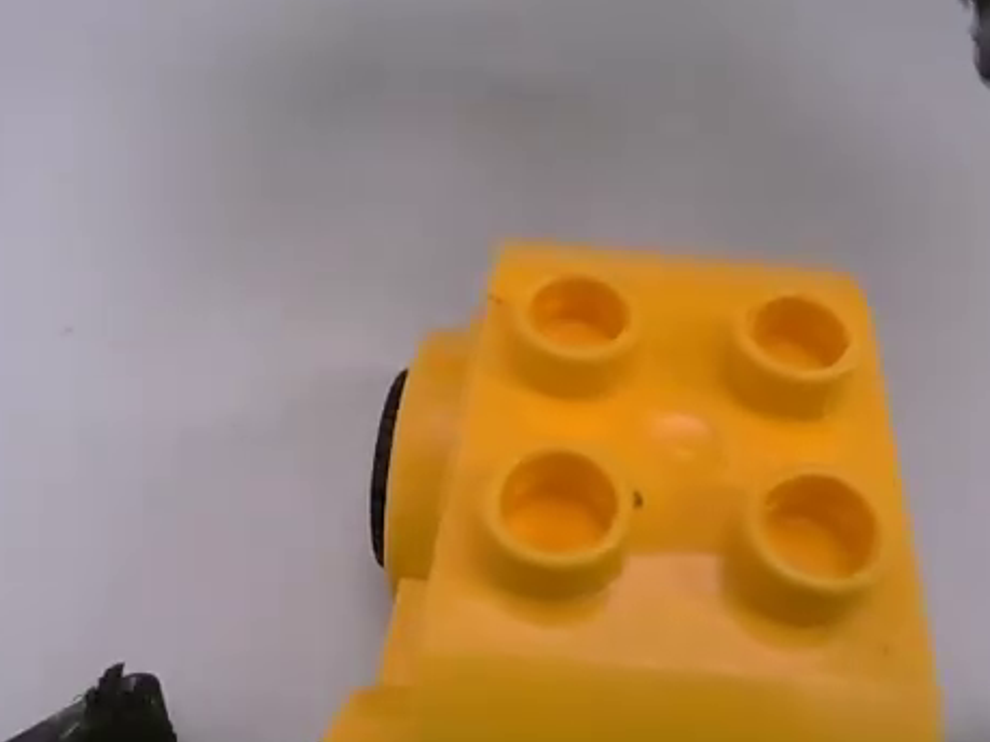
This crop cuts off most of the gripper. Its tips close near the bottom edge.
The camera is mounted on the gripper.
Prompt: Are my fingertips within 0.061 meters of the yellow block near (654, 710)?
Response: yes

